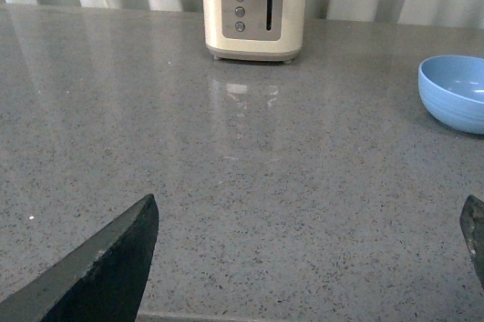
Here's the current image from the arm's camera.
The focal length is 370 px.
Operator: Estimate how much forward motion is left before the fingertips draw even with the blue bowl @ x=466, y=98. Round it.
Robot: roughly 0.25 m
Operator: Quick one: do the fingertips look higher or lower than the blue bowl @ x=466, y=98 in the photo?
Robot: lower
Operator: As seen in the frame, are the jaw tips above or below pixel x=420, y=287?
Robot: above
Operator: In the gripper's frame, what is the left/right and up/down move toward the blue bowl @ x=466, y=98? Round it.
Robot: right 0.19 m / down 0.08 m
